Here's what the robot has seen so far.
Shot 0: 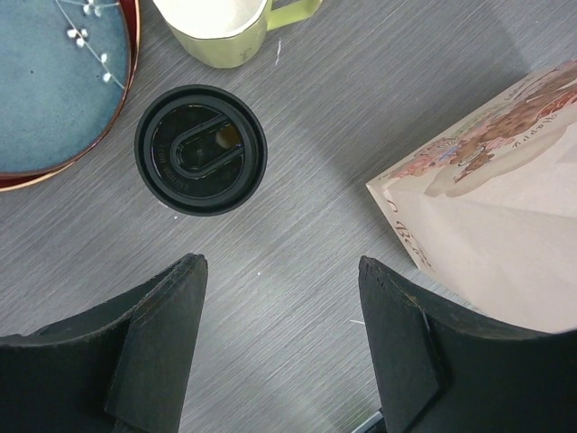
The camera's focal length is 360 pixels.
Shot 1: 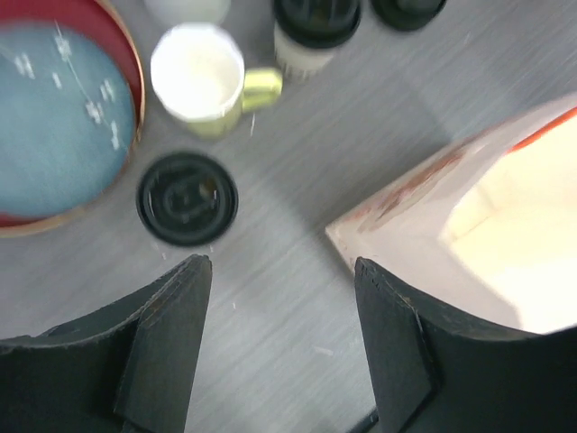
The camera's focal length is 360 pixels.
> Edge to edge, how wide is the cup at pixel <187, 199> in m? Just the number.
0.084
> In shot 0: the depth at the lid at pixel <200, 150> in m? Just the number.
0.232
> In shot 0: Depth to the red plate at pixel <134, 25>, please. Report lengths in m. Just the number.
0.299
